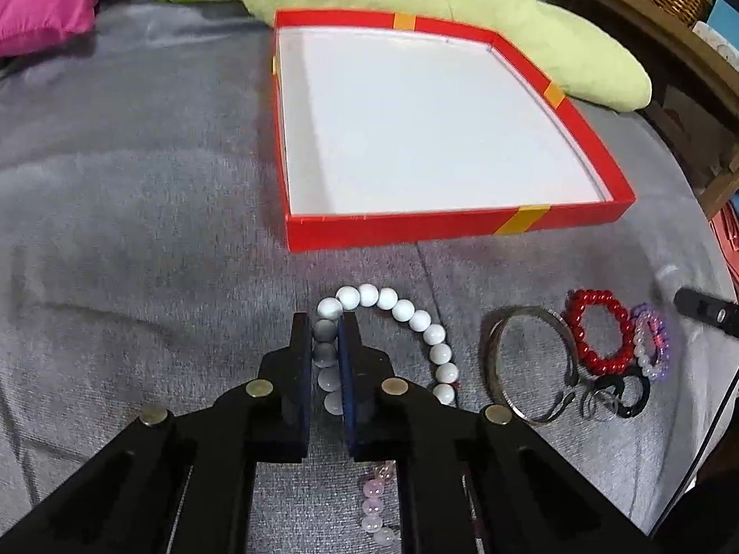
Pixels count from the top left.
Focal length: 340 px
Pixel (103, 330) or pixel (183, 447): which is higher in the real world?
pixel (183, 447)
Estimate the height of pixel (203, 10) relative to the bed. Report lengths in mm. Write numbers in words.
twenty-six millimetres
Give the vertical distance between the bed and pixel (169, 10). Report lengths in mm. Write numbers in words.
thirty millimetres
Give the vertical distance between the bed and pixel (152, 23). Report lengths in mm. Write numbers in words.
fifteen millimetres
